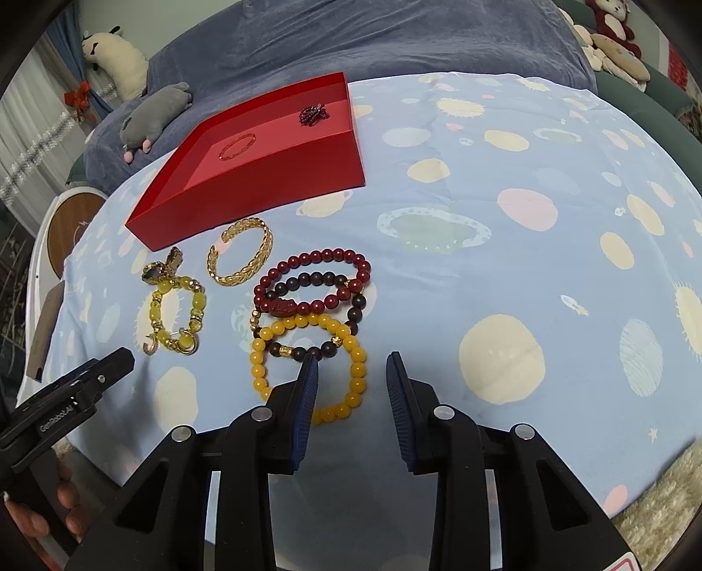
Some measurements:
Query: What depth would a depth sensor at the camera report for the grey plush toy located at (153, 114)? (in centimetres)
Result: Around 74.7 centimetres.
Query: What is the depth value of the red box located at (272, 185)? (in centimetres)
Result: Estimated at 19.3 centimetres.
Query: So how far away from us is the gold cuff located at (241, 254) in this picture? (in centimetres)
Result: I'd say 19.6 centimetres.
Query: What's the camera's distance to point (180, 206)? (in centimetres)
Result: 19.4 centimetres from the camera.
